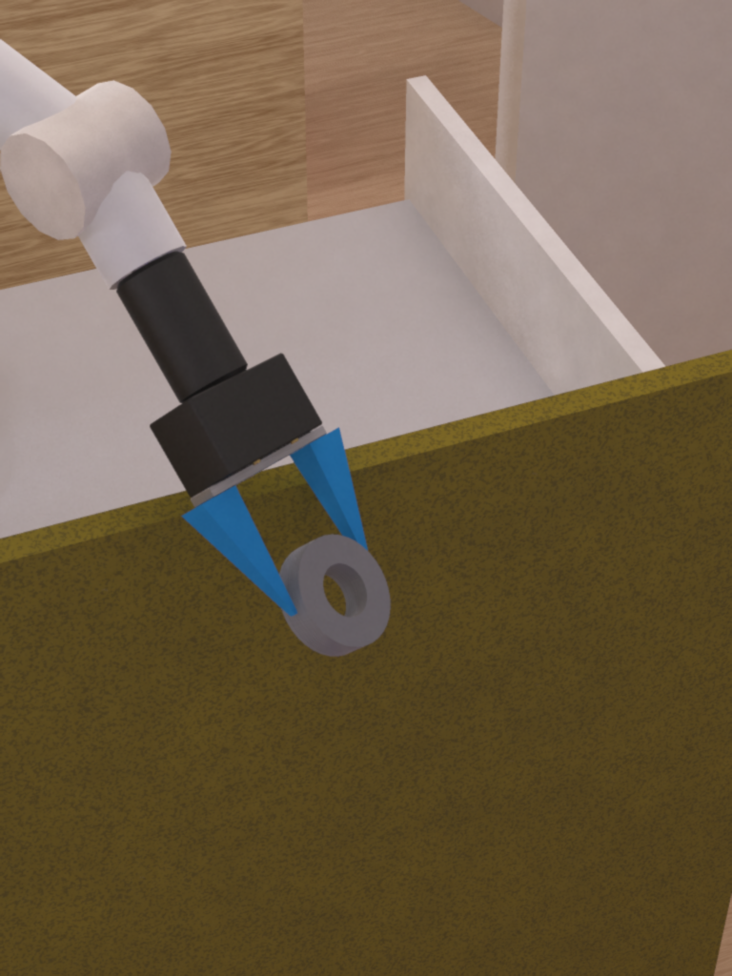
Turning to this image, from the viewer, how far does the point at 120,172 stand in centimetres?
105.2

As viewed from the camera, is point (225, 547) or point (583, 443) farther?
point (583, 443)

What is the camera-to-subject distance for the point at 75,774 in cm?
121.0

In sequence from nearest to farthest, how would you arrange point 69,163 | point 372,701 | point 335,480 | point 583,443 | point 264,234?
point 69,163
point 335,480
point 583,443
point 372,701
point 264,234

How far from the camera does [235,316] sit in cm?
175.1

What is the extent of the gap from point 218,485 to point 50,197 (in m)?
0.185

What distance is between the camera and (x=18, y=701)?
45.20 inches

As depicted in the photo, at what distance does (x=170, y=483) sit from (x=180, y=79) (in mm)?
713

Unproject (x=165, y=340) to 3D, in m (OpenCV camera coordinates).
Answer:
(-0.112, -0.082, 1.057)

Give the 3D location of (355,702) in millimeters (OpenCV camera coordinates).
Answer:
(-7, 144, 1270)

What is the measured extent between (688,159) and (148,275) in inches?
53.82

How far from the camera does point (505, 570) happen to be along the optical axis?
124.2cm

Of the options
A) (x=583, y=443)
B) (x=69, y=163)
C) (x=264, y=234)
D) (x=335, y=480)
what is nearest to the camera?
(x=69, y=163)

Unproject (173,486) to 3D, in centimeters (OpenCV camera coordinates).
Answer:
(-15.9, -0.1, 157.8)

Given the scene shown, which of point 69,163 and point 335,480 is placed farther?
point 335,480

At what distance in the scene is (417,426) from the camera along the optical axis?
1.635 m

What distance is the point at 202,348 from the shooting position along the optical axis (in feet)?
3.464

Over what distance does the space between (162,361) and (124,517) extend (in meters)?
0.098

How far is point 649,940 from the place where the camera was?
162.3 centimetres

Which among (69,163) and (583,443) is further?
(583,443)

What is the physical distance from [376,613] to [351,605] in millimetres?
18

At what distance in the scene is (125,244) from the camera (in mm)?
1050

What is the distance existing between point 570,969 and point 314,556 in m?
0.680
